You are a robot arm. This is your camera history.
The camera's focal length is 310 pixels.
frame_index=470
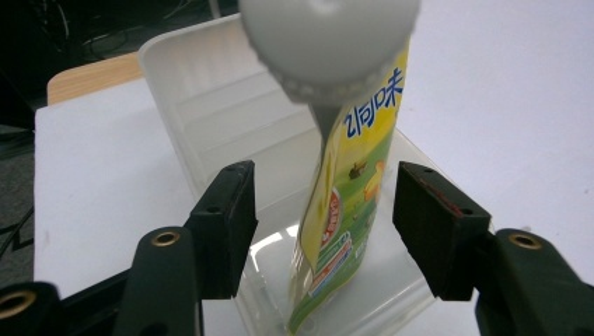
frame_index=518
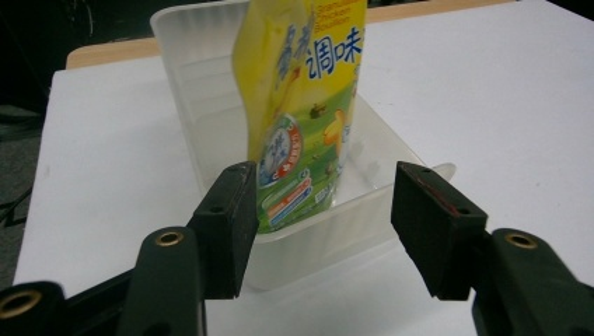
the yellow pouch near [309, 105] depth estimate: 16.9 cm
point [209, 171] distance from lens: 25.6 cm
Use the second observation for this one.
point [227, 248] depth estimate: 7.4 cm
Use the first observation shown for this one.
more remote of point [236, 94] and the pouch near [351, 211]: point [236, 94]
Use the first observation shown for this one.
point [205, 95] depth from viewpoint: 26.2 cm
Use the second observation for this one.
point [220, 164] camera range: 26.1 cm
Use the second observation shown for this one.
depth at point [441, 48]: 42.2 cm
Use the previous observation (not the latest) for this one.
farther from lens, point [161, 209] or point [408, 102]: point [408, 102]
